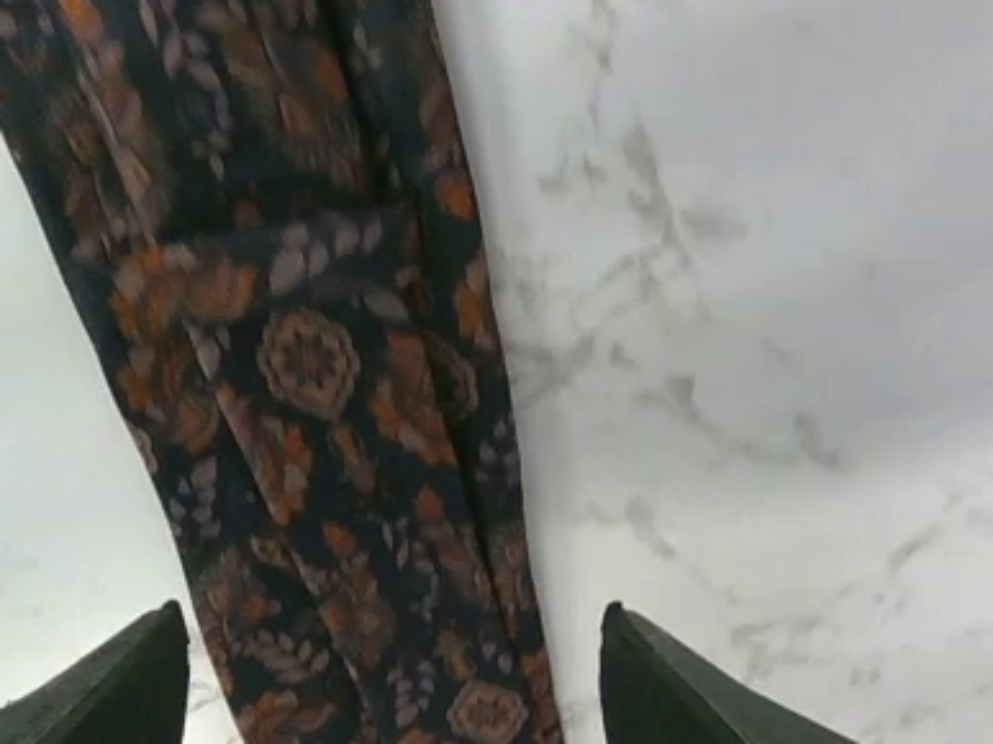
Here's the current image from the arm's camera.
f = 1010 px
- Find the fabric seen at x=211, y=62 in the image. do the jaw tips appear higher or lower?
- Lower.
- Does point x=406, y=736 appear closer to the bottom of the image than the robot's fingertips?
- Yes.
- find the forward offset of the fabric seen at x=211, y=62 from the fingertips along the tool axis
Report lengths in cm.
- ~5.0 cm.
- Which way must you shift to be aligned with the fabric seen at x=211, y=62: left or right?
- Left.
